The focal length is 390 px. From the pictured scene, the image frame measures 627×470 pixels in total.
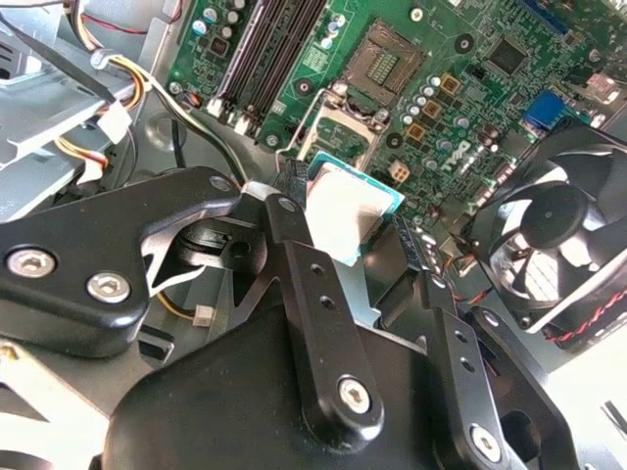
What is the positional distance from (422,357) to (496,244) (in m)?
0.171

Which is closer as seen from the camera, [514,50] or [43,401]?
[43,401]

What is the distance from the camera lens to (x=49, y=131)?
0.154 metres

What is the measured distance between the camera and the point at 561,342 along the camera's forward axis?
0.185 meters

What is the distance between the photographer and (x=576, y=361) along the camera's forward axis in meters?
0.176

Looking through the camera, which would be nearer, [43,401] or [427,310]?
[43,401]

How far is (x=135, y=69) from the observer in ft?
0.763

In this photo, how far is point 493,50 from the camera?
24.8cm

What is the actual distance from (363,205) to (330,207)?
1.3 centimetres

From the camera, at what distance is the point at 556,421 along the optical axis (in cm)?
9.1

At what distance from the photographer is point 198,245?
0.106m

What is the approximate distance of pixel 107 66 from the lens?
0.759 feet

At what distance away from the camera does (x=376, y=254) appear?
150 millimetres

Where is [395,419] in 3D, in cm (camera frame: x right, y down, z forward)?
(1.6, 3.5, 7.2)

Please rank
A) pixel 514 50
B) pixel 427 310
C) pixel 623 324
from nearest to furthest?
pixel 427 310 < pixel 623 324 < pixel 514 50

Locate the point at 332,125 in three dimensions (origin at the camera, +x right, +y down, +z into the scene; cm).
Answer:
(1.4, -7.4, 27.2)

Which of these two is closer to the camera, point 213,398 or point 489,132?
point 213,398

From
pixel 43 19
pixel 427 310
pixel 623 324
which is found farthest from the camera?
pixel 43 19

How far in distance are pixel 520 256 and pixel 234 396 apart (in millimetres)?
204

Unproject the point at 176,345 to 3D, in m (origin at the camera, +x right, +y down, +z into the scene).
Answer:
(-0.085, 0.071, 0.243)

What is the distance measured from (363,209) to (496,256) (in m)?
0.123

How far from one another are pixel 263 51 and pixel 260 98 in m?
0.029

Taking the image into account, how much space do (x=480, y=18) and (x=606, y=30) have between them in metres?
0.068
